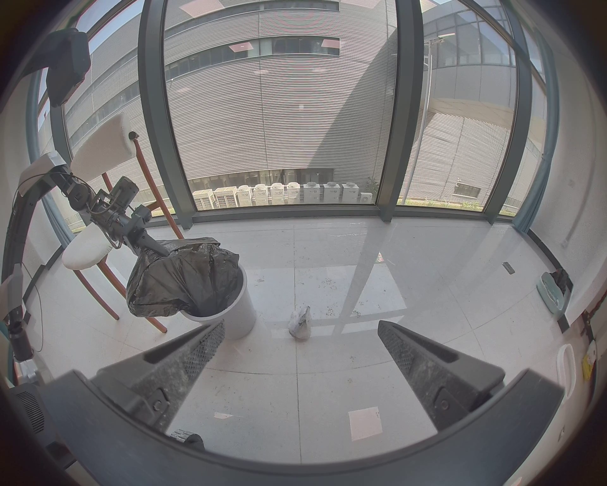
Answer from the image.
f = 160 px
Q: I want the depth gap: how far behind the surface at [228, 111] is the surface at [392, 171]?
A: The surface at [392, 171] sits 0.159 m further back.
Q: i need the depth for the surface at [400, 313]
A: Roughly 0.601 m.
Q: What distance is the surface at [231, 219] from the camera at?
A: It's about 1.141 m away.
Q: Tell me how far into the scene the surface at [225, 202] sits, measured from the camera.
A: Around 1.156 m.
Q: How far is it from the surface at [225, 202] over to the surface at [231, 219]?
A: Just about 0.147 m.
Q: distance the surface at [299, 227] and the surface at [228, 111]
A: About 0.853 m, straight-line.
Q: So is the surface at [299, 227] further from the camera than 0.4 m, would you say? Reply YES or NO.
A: YES
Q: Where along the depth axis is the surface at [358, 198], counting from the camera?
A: 1.166 m from the camera.
